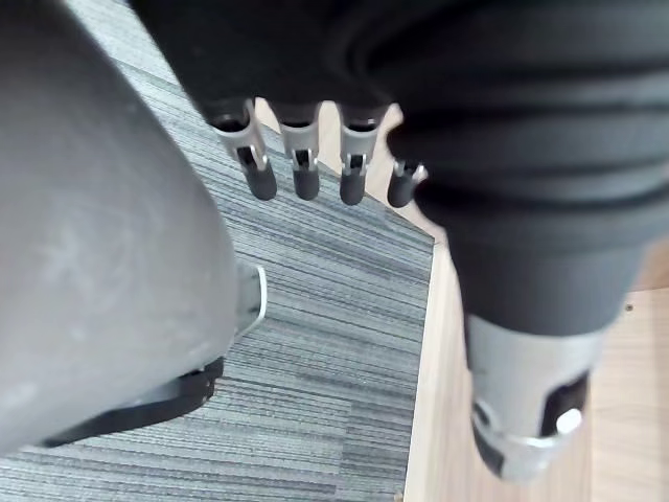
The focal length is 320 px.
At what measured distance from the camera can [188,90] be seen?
0.082 m

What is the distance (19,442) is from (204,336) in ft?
0.140

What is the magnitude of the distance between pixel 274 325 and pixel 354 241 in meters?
0.201

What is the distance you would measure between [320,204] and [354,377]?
29.4 centimetres

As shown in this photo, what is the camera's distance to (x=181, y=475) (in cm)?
39.4

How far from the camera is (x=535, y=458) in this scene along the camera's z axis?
0.224 ft

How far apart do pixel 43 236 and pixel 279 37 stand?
4.6 centimetres

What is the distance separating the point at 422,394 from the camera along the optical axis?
0.529m

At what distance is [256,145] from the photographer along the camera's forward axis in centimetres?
13.4

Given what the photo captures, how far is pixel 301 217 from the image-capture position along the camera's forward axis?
1.742 ft

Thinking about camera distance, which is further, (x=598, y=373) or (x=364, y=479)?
(x=598, y=373)

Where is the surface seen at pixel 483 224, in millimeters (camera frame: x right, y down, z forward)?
(21, -5, 46)

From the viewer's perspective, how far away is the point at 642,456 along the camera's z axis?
0.487 metres

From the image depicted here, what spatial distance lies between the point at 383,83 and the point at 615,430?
734mm

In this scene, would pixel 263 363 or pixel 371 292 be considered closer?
pixel 263 363

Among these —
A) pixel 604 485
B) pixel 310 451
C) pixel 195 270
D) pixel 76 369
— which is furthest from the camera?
pixel 604 485

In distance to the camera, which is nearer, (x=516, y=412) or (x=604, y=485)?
(x=516, y=412)

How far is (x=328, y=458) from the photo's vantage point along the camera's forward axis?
46.5cm

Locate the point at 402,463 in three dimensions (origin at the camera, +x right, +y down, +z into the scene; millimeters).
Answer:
(97, 326, 506)

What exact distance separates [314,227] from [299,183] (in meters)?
0.362

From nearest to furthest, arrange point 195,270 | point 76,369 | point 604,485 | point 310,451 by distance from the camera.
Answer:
point 76,369
point 195,270
point 310,451
point 604,485

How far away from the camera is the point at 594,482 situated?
0.533 m

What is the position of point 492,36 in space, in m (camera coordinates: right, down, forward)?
(0.017, -0.025, 0.035)
